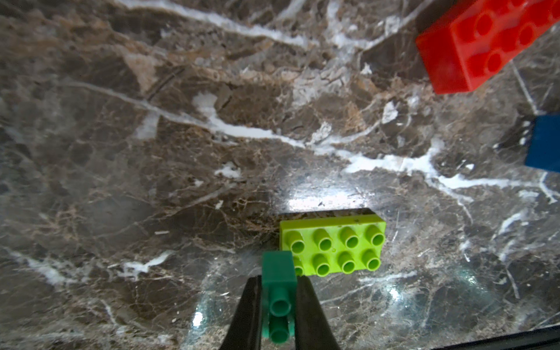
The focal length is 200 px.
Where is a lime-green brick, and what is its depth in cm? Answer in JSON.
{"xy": [333, 245], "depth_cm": 11.0}
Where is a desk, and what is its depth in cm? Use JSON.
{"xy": [121, 151], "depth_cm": 9.3}
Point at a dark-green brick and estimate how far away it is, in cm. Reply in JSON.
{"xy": [278, 270], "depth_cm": 8.9}
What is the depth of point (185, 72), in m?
0.088
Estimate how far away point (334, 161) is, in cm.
11.2
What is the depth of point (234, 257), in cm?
11.9
